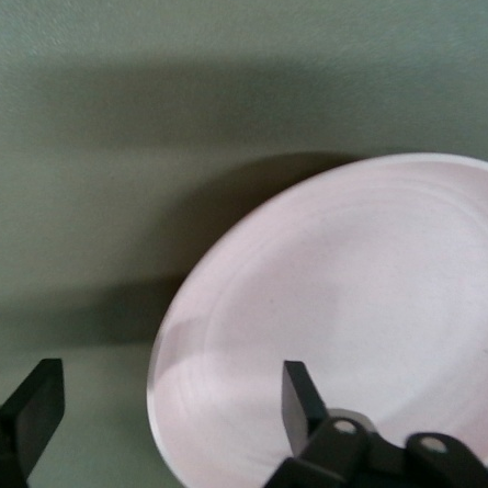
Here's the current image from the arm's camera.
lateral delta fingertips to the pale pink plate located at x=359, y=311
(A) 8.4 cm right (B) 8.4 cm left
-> A
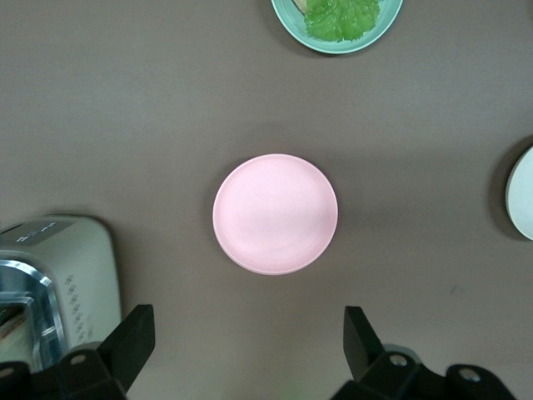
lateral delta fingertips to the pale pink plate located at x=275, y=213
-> 2.0 cm right
